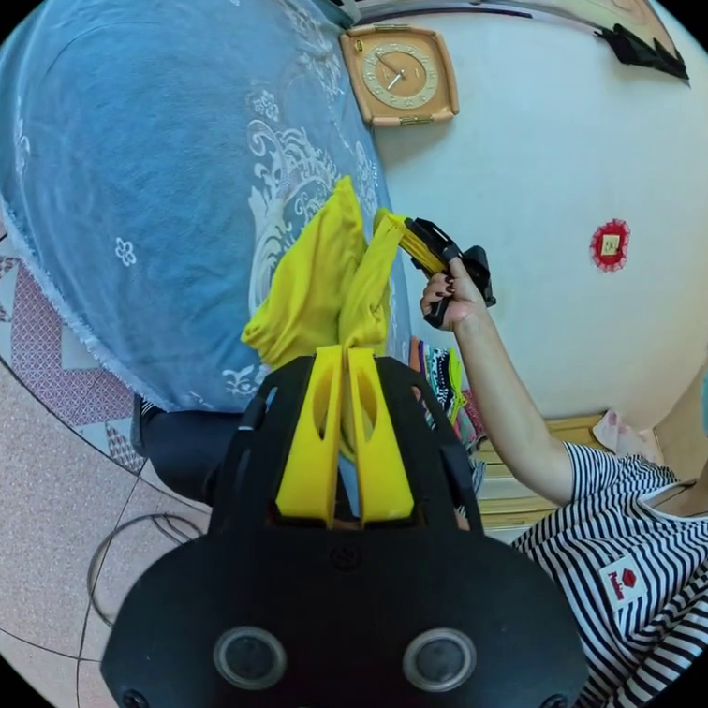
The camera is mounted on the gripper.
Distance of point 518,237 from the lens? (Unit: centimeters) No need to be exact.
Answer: 152 centimeters.
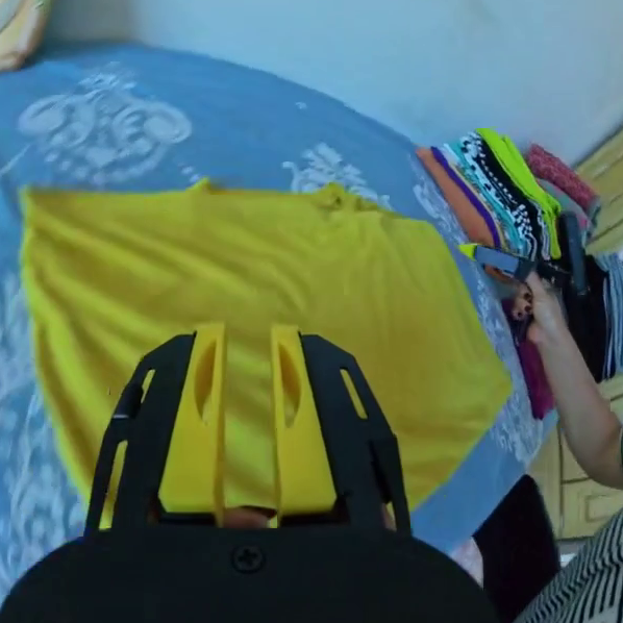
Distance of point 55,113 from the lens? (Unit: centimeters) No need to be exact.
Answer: 37 centimeters.
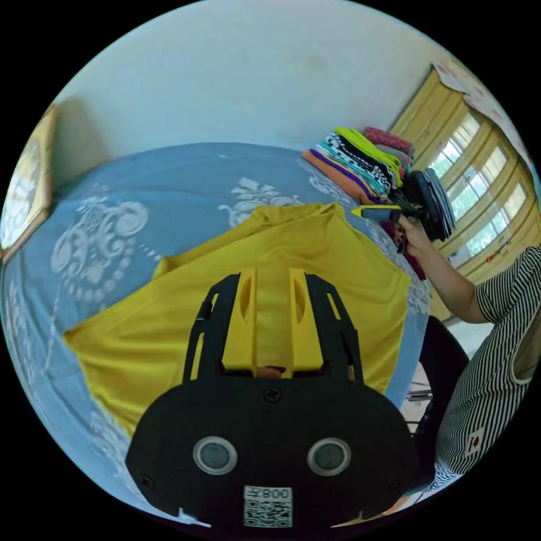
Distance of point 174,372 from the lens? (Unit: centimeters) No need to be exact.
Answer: 22 centimeters.
